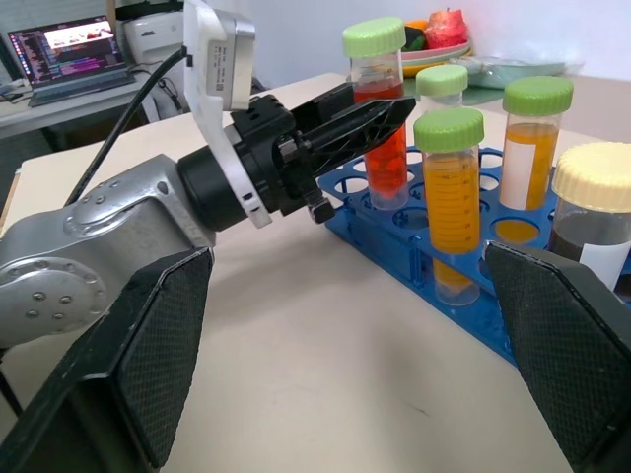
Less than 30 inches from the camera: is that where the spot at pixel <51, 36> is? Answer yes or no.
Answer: no
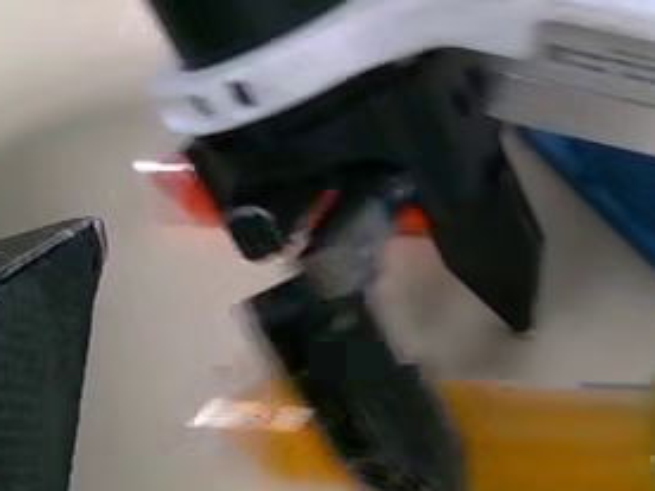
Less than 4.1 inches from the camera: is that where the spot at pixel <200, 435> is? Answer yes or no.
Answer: no
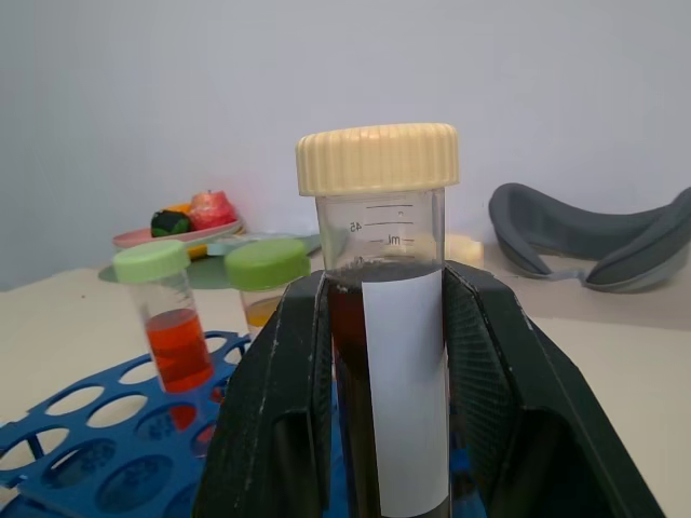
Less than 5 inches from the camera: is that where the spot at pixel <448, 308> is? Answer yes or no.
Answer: yes
